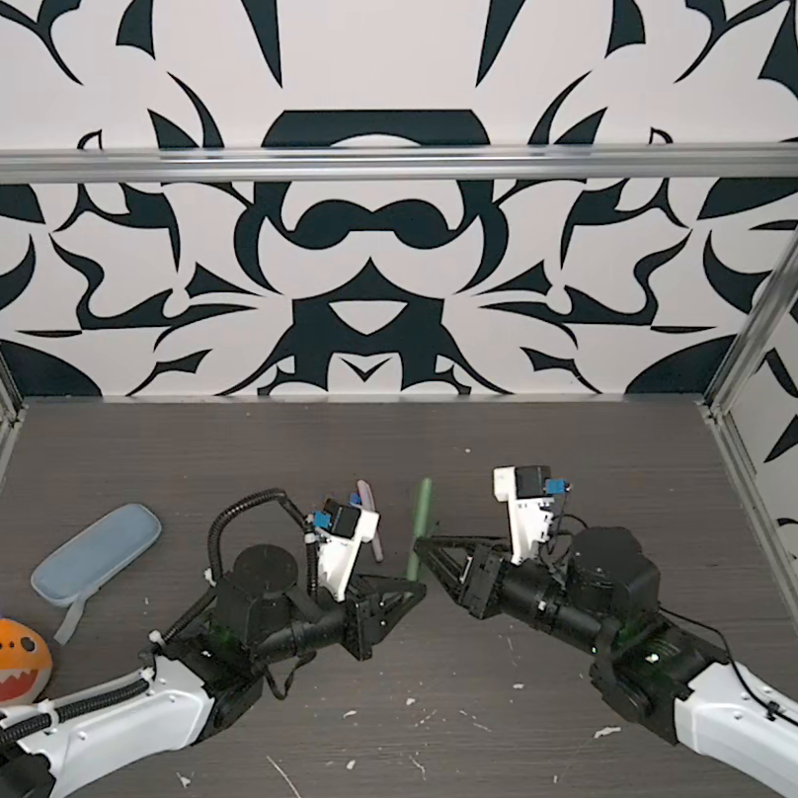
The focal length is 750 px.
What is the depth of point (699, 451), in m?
1.230
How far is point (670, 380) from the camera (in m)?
1.268
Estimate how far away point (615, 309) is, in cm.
117.5
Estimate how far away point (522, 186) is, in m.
1.009
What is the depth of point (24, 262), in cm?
109.1
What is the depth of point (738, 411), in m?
1.286
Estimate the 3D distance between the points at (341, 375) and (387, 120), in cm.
42.2
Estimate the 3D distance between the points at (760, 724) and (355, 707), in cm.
48.1
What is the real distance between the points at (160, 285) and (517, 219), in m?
0.529
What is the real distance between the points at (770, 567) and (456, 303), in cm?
60.1
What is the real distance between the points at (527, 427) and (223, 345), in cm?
52.0
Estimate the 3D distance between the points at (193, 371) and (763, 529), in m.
0.938
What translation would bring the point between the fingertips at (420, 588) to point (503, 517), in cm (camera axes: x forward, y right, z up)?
-8.6, 6.7, 7.8
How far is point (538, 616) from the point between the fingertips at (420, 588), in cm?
14.2
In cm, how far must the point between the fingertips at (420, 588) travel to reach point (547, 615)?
14.4
